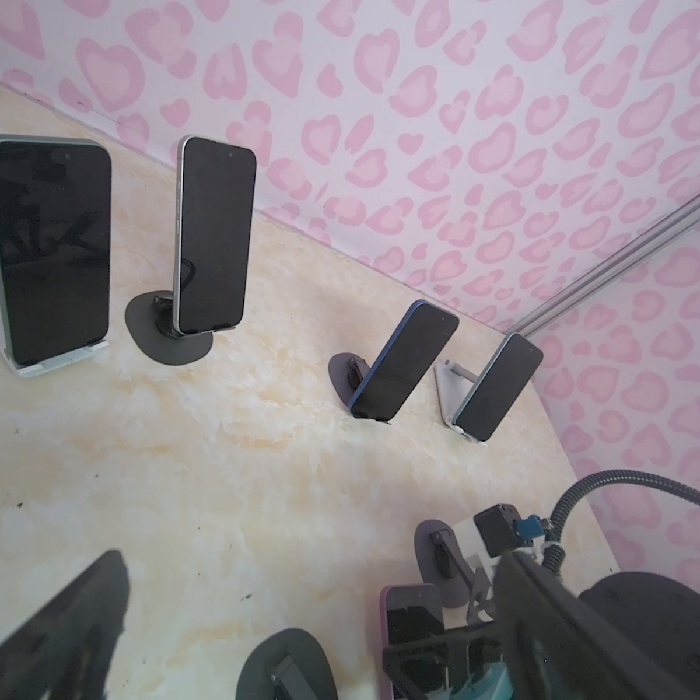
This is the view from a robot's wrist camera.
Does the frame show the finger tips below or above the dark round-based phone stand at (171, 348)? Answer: below
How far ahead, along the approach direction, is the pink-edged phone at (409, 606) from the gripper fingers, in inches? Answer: 6.0
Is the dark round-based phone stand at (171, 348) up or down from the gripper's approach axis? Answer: down
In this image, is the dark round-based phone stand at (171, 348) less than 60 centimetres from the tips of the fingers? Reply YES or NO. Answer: YES
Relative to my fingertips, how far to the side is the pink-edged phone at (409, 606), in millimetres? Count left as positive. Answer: -90
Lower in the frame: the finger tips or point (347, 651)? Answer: point (347, 651)
